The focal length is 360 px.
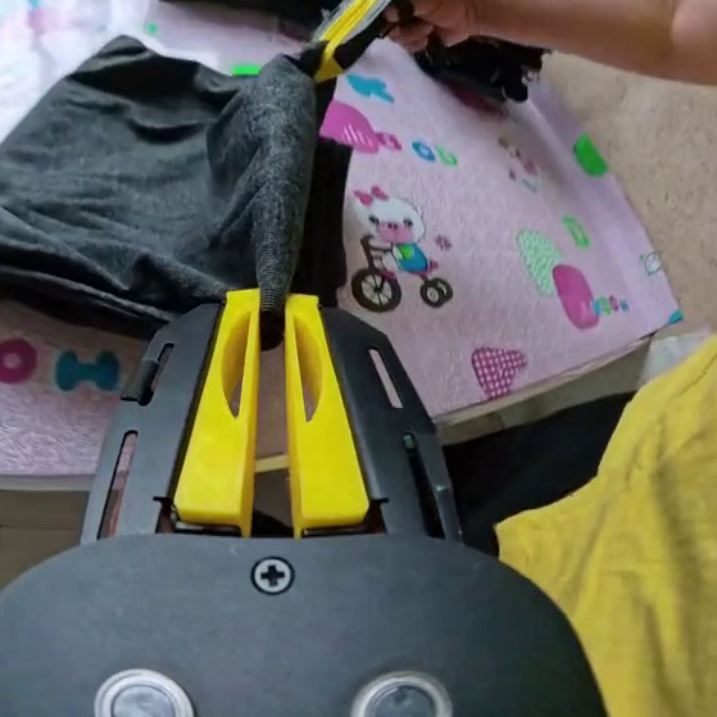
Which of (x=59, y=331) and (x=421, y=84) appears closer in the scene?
(x=59, y=331)

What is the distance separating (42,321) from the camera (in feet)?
0.741

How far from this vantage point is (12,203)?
0.673 feet

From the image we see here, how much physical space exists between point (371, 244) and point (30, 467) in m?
0.412

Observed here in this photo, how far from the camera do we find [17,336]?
0.211m

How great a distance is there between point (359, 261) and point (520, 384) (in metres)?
0.277

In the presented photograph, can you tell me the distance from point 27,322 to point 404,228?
44.0 cm

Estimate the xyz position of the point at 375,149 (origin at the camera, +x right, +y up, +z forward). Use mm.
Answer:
(35, 311, 490)

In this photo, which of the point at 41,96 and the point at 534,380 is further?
the point at 534,380

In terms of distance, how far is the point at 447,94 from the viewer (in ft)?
2.317

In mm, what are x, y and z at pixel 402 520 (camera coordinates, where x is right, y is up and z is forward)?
(10, -33, 71)

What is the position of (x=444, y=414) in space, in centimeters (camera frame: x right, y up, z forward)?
(9.6, -6.3, 40.4)

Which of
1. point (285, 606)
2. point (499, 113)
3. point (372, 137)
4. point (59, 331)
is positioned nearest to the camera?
point (285, 606)

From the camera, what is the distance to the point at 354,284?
0.387m

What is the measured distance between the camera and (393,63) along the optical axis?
25.69 inches

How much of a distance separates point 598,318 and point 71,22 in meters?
1.144

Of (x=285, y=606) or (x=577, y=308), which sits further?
(x=577, y=308)

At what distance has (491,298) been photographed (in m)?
0.503

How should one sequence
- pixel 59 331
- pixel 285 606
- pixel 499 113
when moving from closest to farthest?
pixel 285 606 < pixel 59 331 < pixel 499 113

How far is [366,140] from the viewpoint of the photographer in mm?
487

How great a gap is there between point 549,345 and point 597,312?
0.810ft

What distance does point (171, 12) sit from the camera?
15.66 inches

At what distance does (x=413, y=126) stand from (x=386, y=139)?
10.6 centimetres
